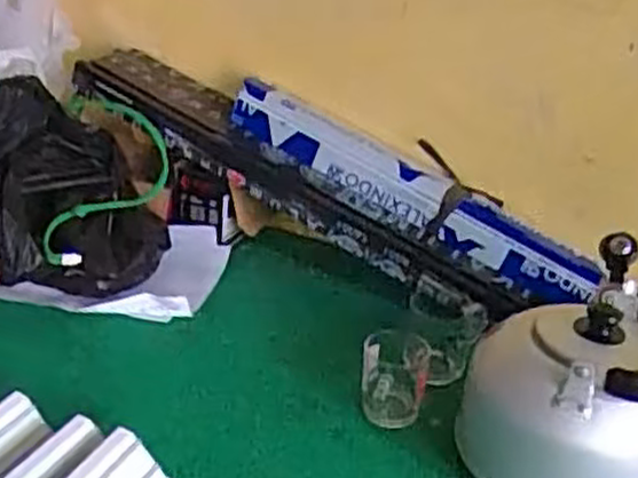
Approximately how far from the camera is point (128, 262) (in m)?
1.081

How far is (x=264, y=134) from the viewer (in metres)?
1.126

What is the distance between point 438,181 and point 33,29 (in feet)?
1.792

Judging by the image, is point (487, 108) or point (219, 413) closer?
point (219, 413)

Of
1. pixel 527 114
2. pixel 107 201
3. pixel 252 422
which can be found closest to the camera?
pixel 252 422

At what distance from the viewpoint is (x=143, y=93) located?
111.4 cm

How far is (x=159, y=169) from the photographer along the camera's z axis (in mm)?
1154

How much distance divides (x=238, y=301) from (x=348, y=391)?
0.684ft

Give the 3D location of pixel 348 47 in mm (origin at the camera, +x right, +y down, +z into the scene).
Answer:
(41, -266, 1218)

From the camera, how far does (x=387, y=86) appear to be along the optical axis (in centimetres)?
124.9

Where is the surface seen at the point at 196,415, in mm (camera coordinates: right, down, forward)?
(-126, 183, 904)

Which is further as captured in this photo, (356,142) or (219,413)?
(356,142)

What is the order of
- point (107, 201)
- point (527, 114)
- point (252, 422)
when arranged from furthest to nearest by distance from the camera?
1. point (527, 114)
2. point (107, 201)
3. point (252, 422)

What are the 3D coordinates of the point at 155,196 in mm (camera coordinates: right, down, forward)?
(-215, -57, 1151)

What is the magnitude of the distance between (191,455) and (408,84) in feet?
2.010

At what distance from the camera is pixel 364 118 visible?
1339 millimetres

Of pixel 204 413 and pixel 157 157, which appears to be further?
pixel 157 157

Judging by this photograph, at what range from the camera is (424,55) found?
1.152m

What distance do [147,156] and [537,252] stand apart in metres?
0.512

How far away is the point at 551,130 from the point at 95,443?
724 millimetres

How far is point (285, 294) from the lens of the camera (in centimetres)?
111.7

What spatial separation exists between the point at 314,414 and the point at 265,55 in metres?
0.576

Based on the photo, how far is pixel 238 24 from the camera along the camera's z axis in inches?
44.81
